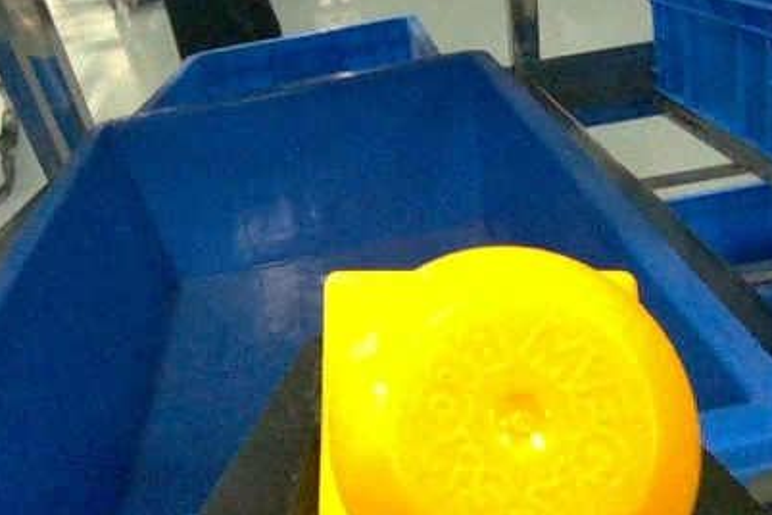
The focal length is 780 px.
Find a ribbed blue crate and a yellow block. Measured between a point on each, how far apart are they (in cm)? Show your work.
Ribbed blue crate: at (308, 193), depth ≈ 71.5 cm
Yellow block: at (511, 442), depth ≈ 6.0 cm
Gap in the image plane ≈ 7.5 cm
Depth gap = 71.5 - 6.0 = 65.5 cm
Distance = sqrt(gap in the image plane^2 + depth gap^2) = sqrt(7.5^2 + 65.5^2) = 65.9 cm
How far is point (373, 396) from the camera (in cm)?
6.3
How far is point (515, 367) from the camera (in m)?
0.063
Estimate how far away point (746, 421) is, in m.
0.260
